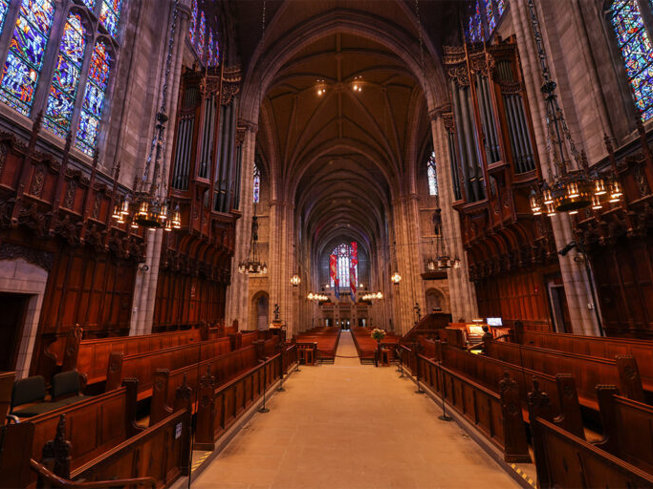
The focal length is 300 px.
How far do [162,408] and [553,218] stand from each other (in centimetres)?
882

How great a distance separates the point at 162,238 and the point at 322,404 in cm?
633

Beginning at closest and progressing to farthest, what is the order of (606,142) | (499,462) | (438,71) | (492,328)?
(499,462) → (606,142) → (492,328) → (438,71)

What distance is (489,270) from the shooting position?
11328 mm

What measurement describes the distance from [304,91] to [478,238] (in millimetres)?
15093

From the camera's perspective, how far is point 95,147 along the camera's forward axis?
7.46 meters

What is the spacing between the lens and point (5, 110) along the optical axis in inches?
198

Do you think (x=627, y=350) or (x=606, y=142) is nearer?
(x=627, y=350)

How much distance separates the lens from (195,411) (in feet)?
13.7

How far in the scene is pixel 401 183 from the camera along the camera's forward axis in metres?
23.0

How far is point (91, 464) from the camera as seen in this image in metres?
1.86

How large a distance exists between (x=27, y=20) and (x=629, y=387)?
36.9ft

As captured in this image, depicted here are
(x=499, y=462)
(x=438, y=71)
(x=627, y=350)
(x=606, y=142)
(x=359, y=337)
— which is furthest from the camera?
(x=359, y=337)

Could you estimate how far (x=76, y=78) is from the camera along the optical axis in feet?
22.8

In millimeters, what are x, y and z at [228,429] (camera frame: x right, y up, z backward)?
(-1417, -2666, -4304)

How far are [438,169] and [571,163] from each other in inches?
263

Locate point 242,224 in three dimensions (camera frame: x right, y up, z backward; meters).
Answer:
(-3.90, 0.90, -13.74)

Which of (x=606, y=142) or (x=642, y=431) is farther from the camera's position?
(x=606, y=142)

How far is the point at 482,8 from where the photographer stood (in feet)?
40.7

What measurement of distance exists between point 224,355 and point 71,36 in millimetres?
8209

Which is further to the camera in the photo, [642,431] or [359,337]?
[359,337]

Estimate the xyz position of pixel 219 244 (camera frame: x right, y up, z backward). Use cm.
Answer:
(-406, 2, -1123)

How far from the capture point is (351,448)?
3922mm
